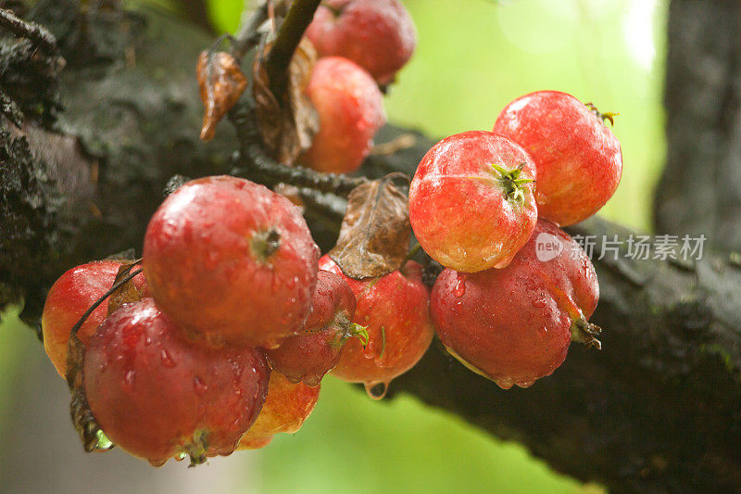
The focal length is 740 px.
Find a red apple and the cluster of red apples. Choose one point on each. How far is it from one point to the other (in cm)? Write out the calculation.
Red apple: pixel (170, 387), depth ≈ 14.5 cm
Cluster of red apples: pixel (515, 233), depth ≈ 15.9 cm
Gap across the image ≈ 7.7 cm
Depth gap = 15.9 − 14.5 = 1.4 cm
Distance = √(gap across the image² + depth gap²) = √(7.7² + 1.4²) = 7.8 cm
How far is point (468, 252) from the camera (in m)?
0.16
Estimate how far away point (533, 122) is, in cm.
17.4
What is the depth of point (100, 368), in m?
0.15
